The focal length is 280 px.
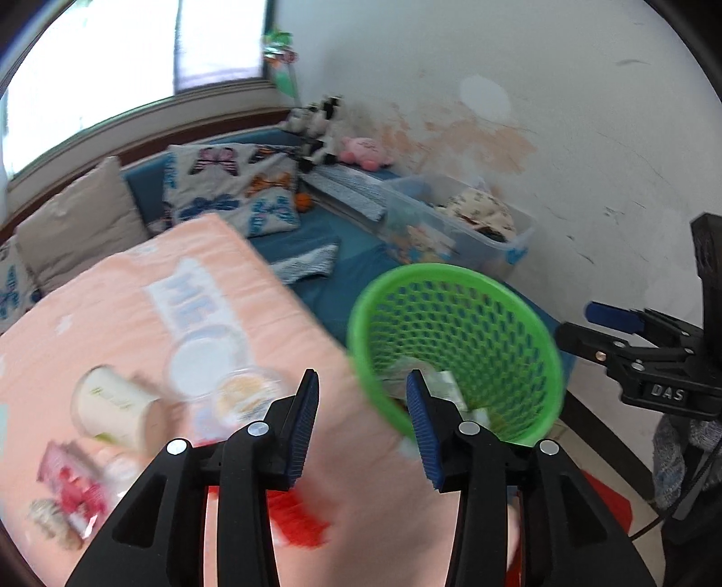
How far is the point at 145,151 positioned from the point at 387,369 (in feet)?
4.85

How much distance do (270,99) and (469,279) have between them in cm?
195.4

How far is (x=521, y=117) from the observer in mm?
584

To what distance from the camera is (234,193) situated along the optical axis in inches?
37.76

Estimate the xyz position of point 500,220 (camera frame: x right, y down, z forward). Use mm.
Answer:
(388, -241, 677)

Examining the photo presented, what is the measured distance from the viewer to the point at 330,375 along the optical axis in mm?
251

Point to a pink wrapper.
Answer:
[72,492]

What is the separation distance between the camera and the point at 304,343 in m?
0.28

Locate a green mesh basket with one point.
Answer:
(433, 271)

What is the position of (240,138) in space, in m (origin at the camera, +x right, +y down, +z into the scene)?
(-0.543, -0.760, 1.000)

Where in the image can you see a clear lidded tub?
(245, 390)

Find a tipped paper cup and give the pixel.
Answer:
(113, 407)

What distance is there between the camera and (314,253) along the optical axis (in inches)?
35.41

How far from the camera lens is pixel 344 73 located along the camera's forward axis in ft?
3.21

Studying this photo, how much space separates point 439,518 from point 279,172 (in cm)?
123.3

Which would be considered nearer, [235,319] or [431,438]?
[431,438]

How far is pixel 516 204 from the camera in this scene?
2.443 feet

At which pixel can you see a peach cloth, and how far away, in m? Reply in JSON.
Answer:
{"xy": [216, 279], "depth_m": 0.338}

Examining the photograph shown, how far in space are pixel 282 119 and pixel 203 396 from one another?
5.285 feet

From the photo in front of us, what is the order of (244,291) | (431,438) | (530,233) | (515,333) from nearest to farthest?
(431,438), (244,291), (515,333), (530,233)

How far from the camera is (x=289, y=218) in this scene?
3.356 feet

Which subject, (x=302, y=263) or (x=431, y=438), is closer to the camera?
(x=431, y=438)
